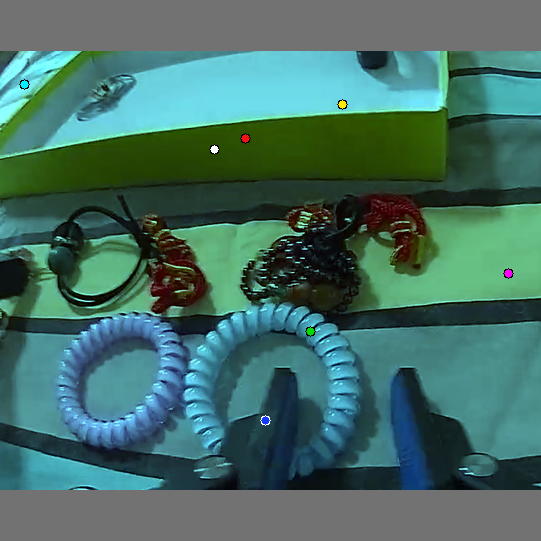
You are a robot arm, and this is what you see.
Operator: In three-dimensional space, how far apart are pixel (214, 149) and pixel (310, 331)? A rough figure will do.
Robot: Close to 93 millimetres.
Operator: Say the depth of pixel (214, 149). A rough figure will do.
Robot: Roughly 183 millimetres from the viewpoint.
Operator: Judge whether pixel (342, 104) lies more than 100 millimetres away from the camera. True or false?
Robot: True
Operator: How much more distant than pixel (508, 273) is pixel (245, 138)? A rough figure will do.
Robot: Around 40 millimetres deeper.
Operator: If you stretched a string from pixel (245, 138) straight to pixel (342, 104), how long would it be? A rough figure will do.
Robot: Close to 69 millimetres.
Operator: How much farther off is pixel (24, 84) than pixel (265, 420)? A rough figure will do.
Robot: Approximately 324 millimetres.
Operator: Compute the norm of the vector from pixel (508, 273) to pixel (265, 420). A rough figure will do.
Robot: Somewhere around 95 millimetres.
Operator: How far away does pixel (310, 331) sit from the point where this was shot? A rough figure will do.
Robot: It's roughly 135 millimetres from the lens.
